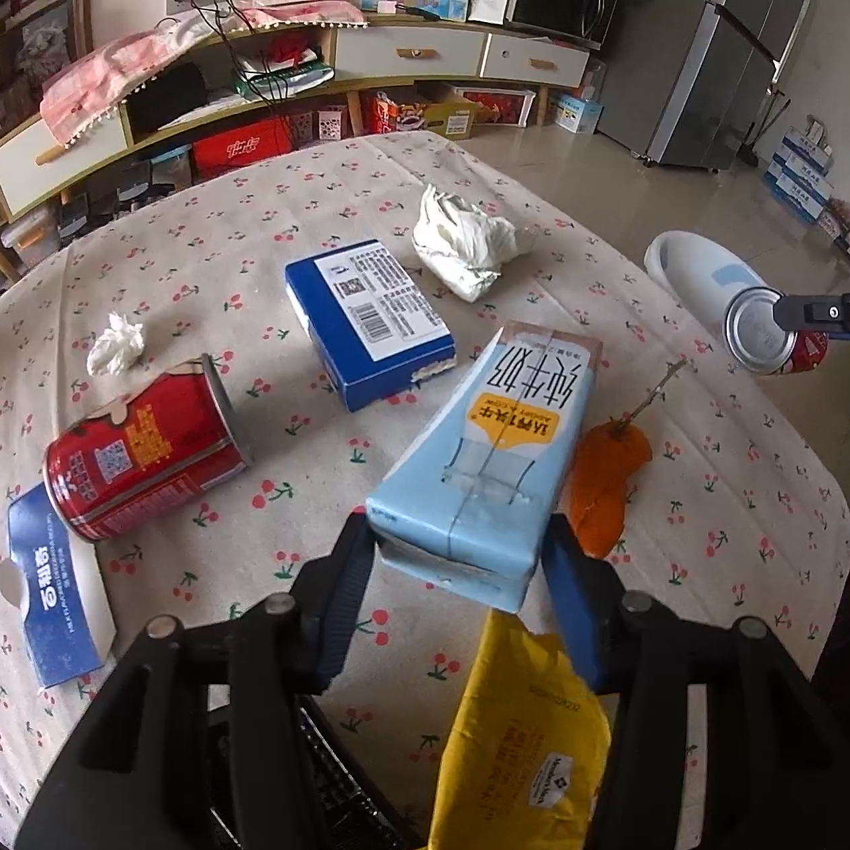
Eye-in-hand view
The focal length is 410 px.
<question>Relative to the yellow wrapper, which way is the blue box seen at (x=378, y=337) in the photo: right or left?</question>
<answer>left</answer>
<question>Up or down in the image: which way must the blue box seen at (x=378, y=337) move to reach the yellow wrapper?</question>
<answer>down</answer>
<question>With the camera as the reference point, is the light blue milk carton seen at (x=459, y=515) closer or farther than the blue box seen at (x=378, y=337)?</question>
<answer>closer</answer>
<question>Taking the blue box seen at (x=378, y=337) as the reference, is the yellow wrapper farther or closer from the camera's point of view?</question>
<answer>closer</answer>
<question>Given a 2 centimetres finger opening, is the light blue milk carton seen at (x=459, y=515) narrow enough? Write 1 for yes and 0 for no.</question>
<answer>0</answer>
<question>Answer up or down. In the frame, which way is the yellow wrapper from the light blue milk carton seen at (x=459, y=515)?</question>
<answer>down</answer>
